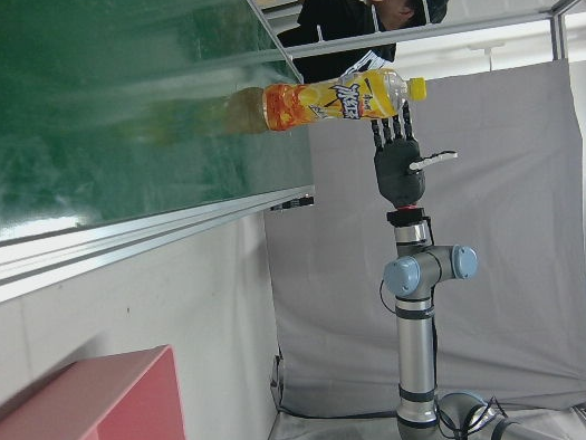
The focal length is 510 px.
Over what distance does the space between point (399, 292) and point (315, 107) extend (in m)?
0.502

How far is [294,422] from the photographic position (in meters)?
1.520

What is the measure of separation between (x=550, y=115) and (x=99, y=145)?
1.506 metres

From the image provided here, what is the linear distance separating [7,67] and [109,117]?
7.3cm

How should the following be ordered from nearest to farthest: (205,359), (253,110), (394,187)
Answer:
(253,110), (205,359), (394,187)

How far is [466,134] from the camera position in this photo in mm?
1509

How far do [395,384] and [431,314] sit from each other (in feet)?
1.898

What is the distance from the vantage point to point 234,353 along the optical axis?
1151 mm

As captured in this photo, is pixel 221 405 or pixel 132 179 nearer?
pixel 132 179

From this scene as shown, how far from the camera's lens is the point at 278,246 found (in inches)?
63.95

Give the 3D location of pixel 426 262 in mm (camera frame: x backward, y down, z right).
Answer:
(-1110, 91, 285)

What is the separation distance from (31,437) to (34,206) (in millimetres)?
288

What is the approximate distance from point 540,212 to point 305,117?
41.09 inches

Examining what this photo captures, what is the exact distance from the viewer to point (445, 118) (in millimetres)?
1511

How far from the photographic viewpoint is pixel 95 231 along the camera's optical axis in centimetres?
22.7

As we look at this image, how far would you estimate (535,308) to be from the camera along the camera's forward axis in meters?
1.532

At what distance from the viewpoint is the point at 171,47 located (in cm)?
34.5

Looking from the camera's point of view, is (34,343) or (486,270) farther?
(486,270)

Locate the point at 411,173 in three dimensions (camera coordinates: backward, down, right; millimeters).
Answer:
(-1186, -107, 271)

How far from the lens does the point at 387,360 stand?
1.618 metres

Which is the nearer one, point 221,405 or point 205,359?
point 205,359

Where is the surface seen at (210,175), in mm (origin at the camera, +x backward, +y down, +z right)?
(-409, -35, -66)

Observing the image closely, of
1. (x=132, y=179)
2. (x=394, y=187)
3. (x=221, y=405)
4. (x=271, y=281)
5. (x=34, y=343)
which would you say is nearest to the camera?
(x=132, y=179)
